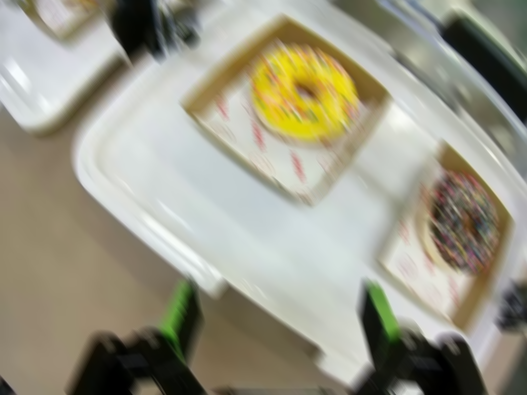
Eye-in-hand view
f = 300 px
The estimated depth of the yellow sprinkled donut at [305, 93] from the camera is 261 millimetres.
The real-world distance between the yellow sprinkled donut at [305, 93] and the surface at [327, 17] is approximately 104 millimetres.
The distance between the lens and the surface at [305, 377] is 234 millimetres.
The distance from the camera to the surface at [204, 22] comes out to 253 millimetres.
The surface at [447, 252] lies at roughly 228 millimetres from the camera.
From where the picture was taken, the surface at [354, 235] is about 254 millimetres away.
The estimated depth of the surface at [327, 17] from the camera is 274 millimetres.
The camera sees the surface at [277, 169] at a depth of 248 millimetres.
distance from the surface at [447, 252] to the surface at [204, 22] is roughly 313 millimetres
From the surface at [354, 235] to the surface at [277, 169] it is 88 millimetres.
